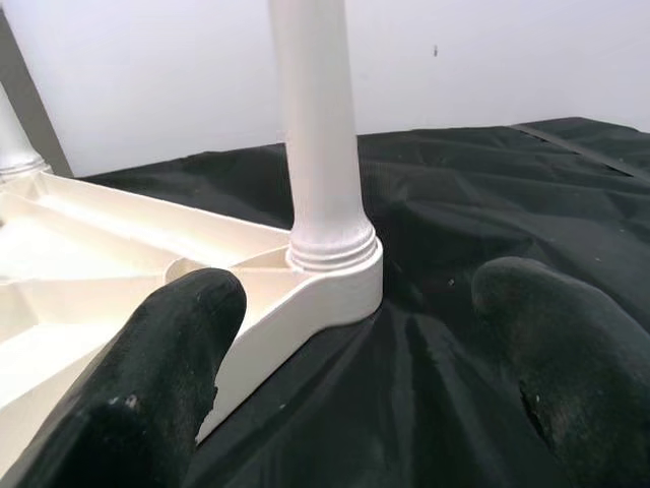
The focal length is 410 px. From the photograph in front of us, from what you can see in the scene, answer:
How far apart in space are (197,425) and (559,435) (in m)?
0.063

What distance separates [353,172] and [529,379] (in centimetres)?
16.5

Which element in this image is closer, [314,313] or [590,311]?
[590,311]

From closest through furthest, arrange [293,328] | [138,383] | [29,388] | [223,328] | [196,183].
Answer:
[138,383]
[223,328]
[29,388]
[293,328]
[196,183]

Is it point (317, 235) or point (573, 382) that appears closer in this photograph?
point (573, 382)

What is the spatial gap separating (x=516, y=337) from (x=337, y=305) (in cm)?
15.8

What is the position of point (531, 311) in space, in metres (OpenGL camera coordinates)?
(0.040, -0.014, -0.080)

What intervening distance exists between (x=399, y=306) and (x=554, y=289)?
176mm

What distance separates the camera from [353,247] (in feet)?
0.767

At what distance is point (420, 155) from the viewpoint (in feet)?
1.668

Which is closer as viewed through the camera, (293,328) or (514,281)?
(514,281)

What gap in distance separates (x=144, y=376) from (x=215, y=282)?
31 millimetres

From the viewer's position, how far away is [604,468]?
0.204 feet

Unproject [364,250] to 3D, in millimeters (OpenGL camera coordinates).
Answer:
(22, -7, -237)

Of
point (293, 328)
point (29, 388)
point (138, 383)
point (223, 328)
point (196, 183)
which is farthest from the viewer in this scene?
point (196, 183)

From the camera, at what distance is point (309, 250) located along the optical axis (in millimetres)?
235

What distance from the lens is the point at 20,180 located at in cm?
49.5

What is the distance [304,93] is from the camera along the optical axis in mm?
205

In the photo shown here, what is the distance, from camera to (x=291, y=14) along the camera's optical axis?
192mm

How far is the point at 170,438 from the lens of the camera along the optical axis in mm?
62

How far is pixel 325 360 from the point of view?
22.0 centimetres

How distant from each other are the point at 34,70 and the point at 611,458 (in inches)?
28.29

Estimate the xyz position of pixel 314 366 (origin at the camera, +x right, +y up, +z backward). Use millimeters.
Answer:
(-6, -68, -217)
